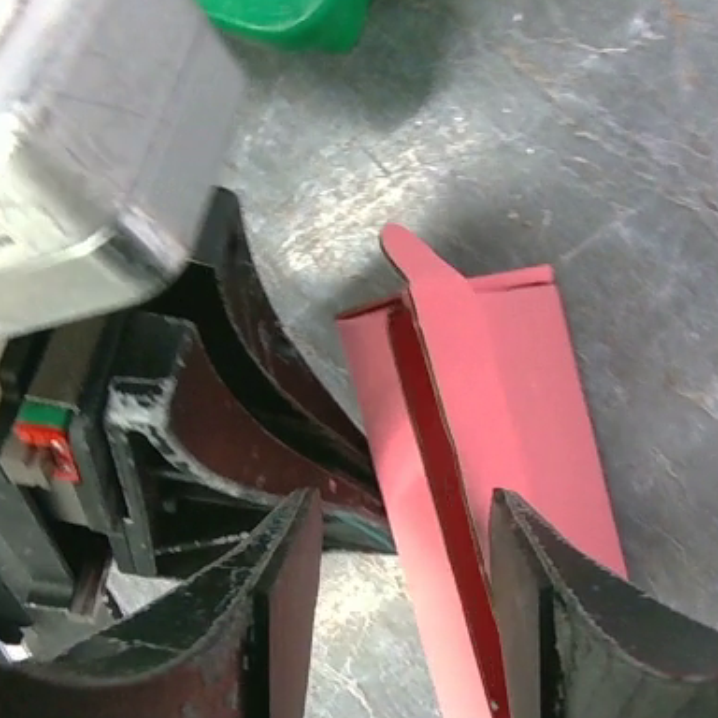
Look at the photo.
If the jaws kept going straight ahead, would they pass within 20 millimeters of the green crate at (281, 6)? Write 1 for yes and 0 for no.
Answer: 0
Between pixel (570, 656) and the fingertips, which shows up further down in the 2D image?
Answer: In the 2D image, pixel (570, 656) appears further down.
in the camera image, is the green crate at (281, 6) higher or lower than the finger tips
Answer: In the camera image, the green crate at (281, 6) appears higher than the finger tips.
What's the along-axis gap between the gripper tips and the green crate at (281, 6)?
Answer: Roughly 12 centimeters ahead of the tips.
